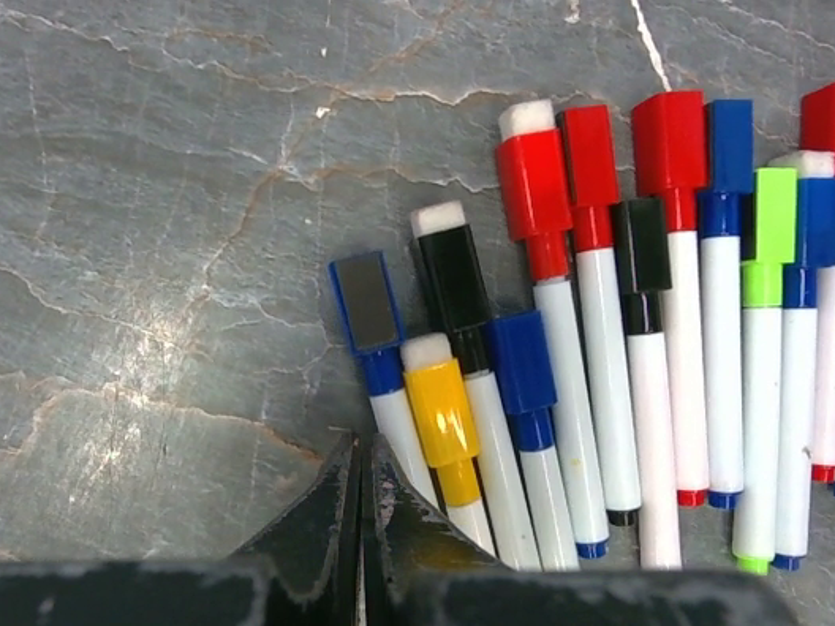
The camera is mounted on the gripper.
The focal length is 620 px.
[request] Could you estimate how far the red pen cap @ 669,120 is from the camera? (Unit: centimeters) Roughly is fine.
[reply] Looks like 15 centimeters.
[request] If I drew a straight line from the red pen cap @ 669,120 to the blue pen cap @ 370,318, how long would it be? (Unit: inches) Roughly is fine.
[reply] Somewhere around 3 inches.
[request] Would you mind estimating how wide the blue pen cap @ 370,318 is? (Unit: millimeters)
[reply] Best guess: 13 millimeters.
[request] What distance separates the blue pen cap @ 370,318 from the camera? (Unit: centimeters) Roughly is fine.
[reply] Roughly 14 centimeters.
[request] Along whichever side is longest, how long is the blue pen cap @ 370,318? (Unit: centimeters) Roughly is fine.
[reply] I make the blue pen cap @ 370,318 about 3 centimeters.
